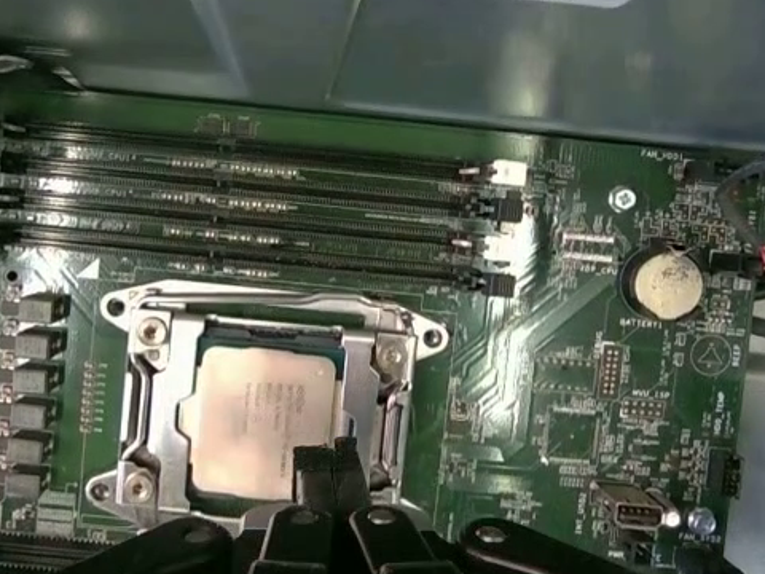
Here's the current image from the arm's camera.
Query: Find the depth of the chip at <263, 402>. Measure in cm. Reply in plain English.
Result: Roughly 18.0 cm.
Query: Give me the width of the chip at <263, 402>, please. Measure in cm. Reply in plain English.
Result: About 4.4 cm, judging by the image.
